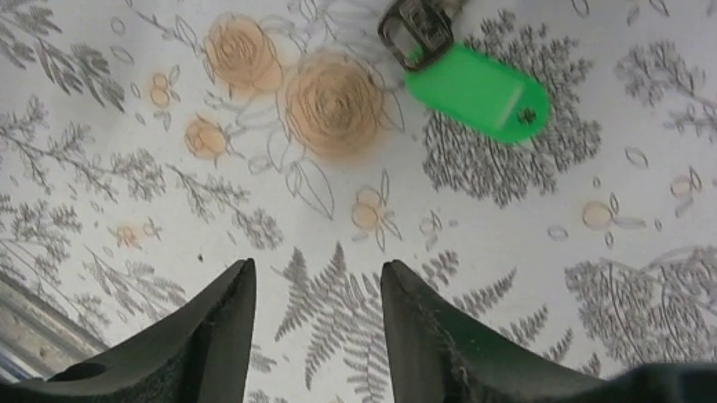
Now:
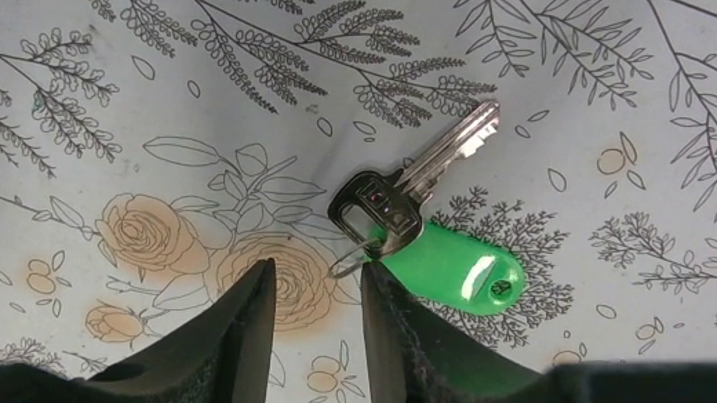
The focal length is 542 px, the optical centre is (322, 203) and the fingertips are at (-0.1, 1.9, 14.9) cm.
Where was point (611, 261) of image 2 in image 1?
[639, 97]
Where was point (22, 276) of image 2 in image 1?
[148, 89]
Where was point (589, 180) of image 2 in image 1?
[611, 4]
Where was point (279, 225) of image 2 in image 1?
[338, 45]
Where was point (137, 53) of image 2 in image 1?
out of view
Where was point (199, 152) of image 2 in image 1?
out of view
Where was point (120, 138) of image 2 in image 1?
out of view
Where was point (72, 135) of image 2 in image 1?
out of view
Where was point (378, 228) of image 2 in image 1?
[418, 49]
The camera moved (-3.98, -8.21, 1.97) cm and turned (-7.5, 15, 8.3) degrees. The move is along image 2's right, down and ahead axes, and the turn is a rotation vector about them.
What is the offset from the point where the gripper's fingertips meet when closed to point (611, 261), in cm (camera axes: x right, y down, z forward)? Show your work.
Same point in image 1: (639, 97)
Lens distortion: small
Corrected for the turn = (639, 97) rotated by (7.5, -15, -8.3) degrees = (457, 4)
Shift in y = 4 - 261 = -257 px
Pixels from centre = 4 - 203 = -199 px
Depth = (focal length · move down - pixels from centre · move ahead) / shift = (542 · (-8.21) - (-199) · 1.97) / (-257) = (-4449.82 - (-392.03)) / (-257) = -4057.79 / (-257) = 15.8 cm
Right of the camera = (x - centre x) · depth / focal length = (611 - 322) · 15.8 / 542 = 8.4 cm
Down from the camera = (y - centre y) · depth / focal length = (261 - 203) · 15.8 / 542 = 1.7 cm
Offset = (right, down, depth) - fingertips = (8.4, 1.7, 15.8) - (-0.1, 1.9, 14.9) = (8.5, -0.2, 0.9) cm
Is that point where the fingertips would close? no
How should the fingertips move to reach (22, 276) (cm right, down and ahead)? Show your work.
Same point in image 1: (148, 89)
Lens distortion: small
Corrected for the turn = (148, 89) rotated by (7.5, -15, -8.3) degrees = (-62, 33)
Shift in y = 33 - 276 = -243 px
Pixels from centre = 33 - 203 = -170 px
Depth = (focal length · move down - pixels from centre · move ahead) / shift = (542 · (-8.21) - (-170) · 1.97) / (-243) = (-4449.82 - (-334.9)) / (-243) = -4114.92 / (-243) = 16.9 cm
Right of the camera = (x - centre x) · depth / focal length = (22 - 322) · 16.9 / 542 = -9.4 cm
Down from the camera = (y - centre y) · depth / focal length = (276 - 203) · 16.9 / 542 = 2.3 cm
Offset = (right, down, depth) - fingertips = (-9.4, 2.3, 16.9) - (-0.1, 1.9, 14.9) = (-9.3, 0.4, 2.0) cm
Is that point where the fingertips would close? no
